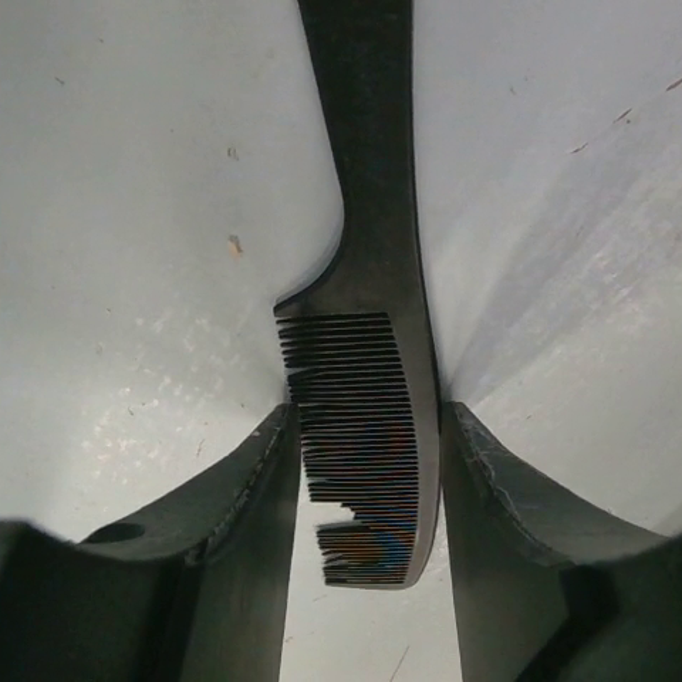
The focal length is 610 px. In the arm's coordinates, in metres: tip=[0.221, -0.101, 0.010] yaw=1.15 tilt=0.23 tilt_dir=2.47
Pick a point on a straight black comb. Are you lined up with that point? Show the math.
Straight black comb: at (357, 344)
Spot straight below the gripper: (374, 419)
Gap right in the picture ≈ -0.004 m
Gap up in the picture ≈ 0.023 m
Picture right, in the arm's axes = (cos(yaw), sin(yaw)) = (cos(1.15), sin(1.15)) = (0.408, 0.913)
Picture up, in the arm's axes = (-sin(yaw), cos(yaw)) = (-0.913, 0.408)
Move = gap right × picture right + gap up × picture up = -0.004 × (0.408, 0.913) + 0.023 × (-0.913, 0.408) = (-0.023, 0.006) m
Goal = tip + move = (0.221, -0.101) + (-0.023, 0.006) = (0.198, -0.095) m
Length of the move = √((-0.023)² + 0.006²) = 0.024 m
Lined up (within 0.02 m)? 0.024 ≥ 0.02, so no
